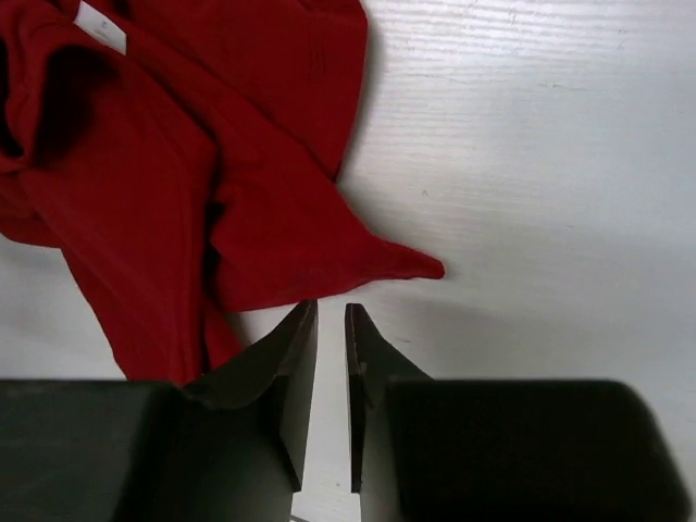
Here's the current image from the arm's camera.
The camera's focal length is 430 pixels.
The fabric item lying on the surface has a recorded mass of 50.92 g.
Input: In this picture, how far from the camera is the t-shirt @ (358, 261), in millimeters? No need to be exact. Don't use digits.
Output: one hundred ninety-three millimetres
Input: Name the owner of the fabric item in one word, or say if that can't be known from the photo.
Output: Unknown
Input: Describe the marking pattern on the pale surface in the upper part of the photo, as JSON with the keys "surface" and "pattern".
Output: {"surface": "pale tabletop", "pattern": "faint wood-grain lines"}
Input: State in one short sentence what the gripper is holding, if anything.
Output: The gripper isn't holding anything.
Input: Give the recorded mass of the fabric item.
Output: 50.92 g
Input: Report the depth value at point (62, 315). (Unit: millimeters) No need to be exact. Don't use digits.
Output: three hundred twenty-nine millimetres
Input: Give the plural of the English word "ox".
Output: Oxen
